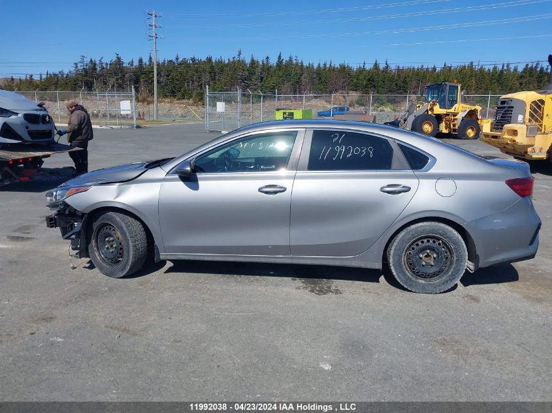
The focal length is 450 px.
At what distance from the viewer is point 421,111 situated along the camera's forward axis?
23781mm

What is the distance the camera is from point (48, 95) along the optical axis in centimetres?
4356

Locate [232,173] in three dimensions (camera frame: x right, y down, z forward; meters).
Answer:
(-0.43, -0.33, 4.54)

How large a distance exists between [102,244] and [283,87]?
65.9 m

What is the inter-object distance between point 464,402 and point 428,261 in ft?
5.68

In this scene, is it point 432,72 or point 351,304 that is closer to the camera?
point 351,304

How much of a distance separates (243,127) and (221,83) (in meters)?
73.4

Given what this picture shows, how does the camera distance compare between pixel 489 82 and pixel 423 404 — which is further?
pixel 489 82

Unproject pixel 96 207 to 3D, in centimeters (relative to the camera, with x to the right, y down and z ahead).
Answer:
(-186, 1, 471)

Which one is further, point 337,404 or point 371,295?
point 371,295

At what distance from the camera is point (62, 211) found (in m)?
4.93

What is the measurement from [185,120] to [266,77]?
102 feet

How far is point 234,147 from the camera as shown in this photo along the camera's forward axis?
4.68 meters

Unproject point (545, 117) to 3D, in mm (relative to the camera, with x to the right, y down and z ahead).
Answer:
(7175, -2363, 12086)

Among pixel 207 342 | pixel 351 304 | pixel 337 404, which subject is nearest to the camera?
pixel 337 404

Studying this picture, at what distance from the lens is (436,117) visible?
24.7 m

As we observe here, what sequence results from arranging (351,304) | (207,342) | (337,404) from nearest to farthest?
(337,404) < (207,342) < (351,304)

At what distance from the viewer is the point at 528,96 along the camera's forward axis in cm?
1213

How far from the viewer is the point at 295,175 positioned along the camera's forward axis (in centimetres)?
443

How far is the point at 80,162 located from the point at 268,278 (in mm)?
7804

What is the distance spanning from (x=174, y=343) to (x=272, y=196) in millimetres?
1623

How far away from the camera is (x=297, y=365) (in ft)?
10.7

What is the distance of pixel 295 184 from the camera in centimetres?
439
